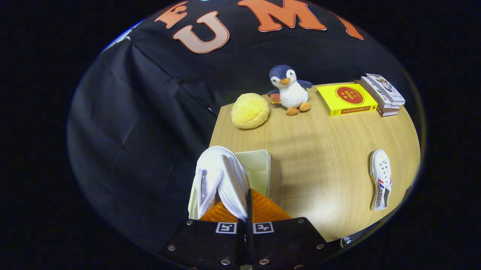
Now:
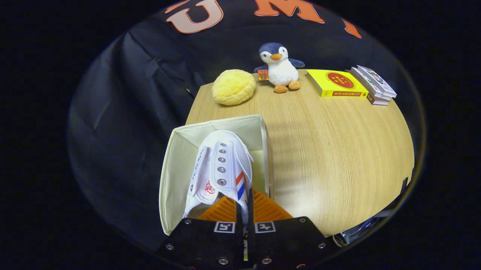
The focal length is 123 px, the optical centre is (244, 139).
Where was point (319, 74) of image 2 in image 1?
[329, 91]
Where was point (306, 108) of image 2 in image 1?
[315, 129]
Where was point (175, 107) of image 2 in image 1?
[199, 125]
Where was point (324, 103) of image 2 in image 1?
[333, 122]
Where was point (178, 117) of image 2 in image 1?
[203, 134]
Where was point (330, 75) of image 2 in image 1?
[339, 91]
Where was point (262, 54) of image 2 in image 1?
[272, 79]
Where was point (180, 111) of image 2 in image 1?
[204, 128]
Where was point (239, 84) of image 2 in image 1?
[253, 111]
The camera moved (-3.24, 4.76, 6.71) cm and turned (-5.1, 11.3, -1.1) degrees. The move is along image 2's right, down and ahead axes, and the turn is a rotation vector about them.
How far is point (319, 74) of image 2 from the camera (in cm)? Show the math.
Same point in image 1: (329, 91)
Lens distortion: too large to triangulate
Depth by eye ≈ 38.8 cm
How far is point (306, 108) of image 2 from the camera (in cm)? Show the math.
Same point in image 1: (315, 129)
Lens distortion: too large to triangulate
Depth by eye ≈ 37.2 cm
